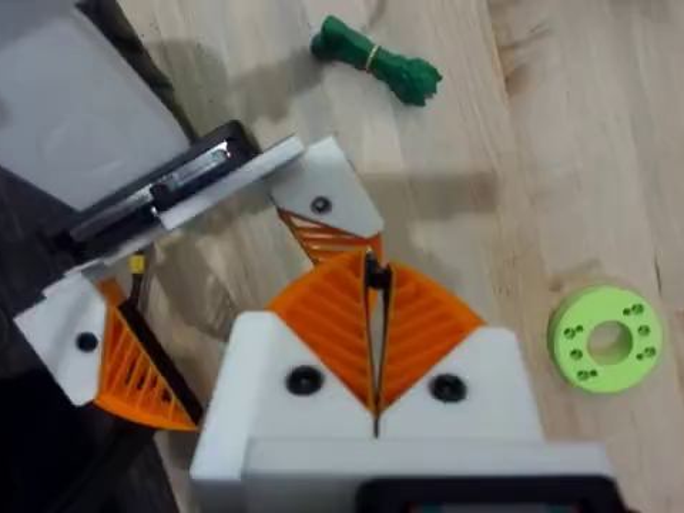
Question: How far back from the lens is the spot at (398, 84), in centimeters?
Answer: 38.8 cm

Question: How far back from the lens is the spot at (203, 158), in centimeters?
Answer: 22.8 cm

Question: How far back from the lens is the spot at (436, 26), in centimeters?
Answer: 39.7 cm

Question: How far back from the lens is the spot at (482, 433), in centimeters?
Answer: 12.4 cm

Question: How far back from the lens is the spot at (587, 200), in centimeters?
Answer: 41.6 cm

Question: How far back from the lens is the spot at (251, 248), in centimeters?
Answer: 42.9 cm

